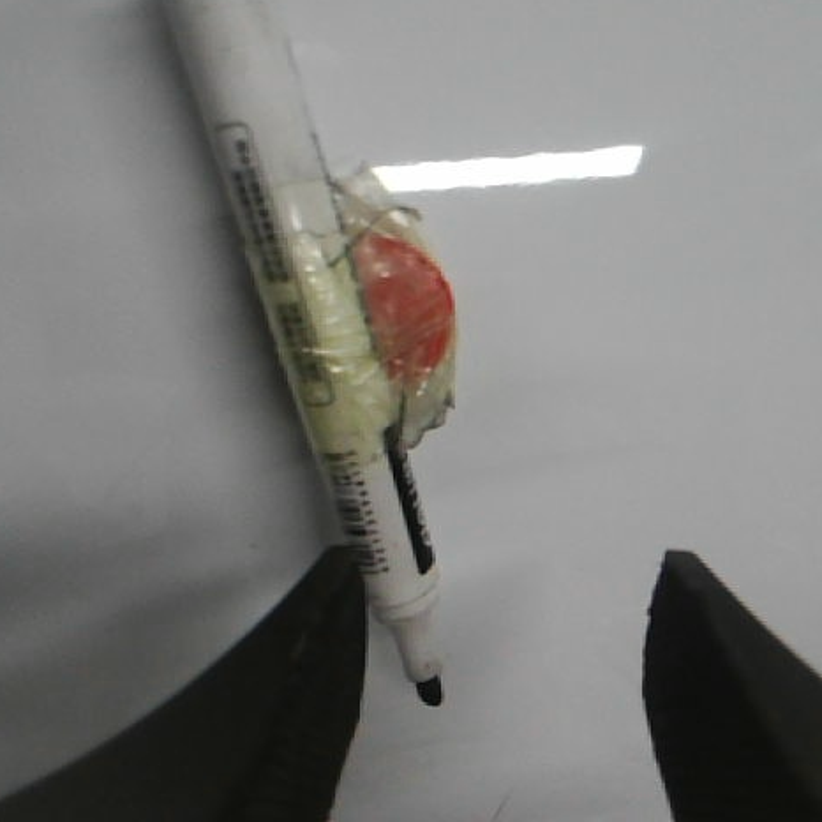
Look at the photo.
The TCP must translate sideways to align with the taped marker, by 2.9 centimetres to the left.
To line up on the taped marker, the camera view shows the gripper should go up.
